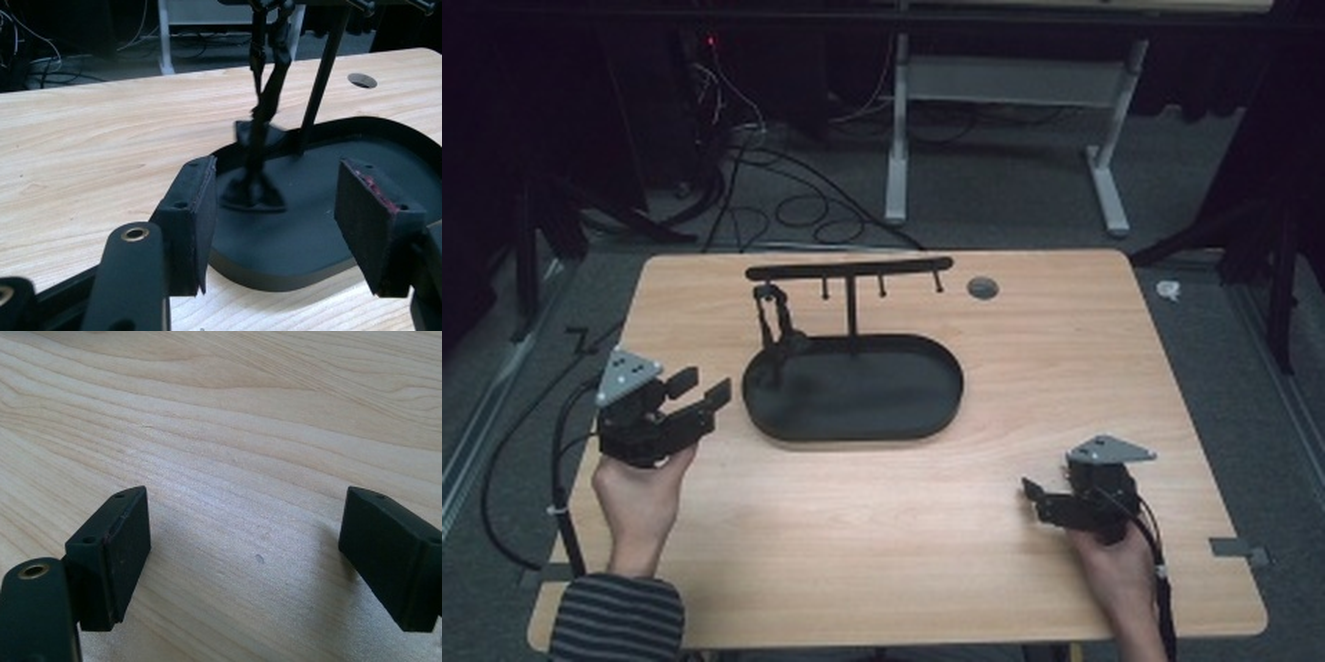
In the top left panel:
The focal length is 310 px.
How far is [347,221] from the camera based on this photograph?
0.092 m

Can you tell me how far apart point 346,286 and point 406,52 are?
0.544m

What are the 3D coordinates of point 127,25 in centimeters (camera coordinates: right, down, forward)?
(-50.5, -76.4, 173.9)

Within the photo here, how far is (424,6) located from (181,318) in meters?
0.290

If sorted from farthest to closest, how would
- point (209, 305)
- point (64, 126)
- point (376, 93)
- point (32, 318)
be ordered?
point (376, 93)
point (64, 126)
point (209, 305)
point (32, 318)

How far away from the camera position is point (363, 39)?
2226mm

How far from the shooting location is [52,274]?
0.821 feet

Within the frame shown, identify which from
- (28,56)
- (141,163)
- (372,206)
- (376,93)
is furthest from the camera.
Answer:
(28,56)

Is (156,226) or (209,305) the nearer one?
(156,226)

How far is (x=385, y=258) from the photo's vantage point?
0.234ft

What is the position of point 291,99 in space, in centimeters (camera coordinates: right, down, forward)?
(10.2, -9.4, 44.3)

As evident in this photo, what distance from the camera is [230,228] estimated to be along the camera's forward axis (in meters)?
0.285

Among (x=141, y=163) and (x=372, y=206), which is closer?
(x=372, y=206)

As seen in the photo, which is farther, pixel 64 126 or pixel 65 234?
pixel 64 126

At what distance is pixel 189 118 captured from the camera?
0.397 m

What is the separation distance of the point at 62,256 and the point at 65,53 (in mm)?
1695

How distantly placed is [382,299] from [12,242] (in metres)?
0.305

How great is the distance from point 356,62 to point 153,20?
4.933 ft

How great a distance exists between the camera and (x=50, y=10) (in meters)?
1.477

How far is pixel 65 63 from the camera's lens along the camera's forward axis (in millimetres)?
1637

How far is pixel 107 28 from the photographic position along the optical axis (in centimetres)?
134.1

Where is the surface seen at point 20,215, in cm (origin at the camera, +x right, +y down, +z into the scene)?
(-17.4, 4.3, 28.7)

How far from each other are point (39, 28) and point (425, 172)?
1.802m
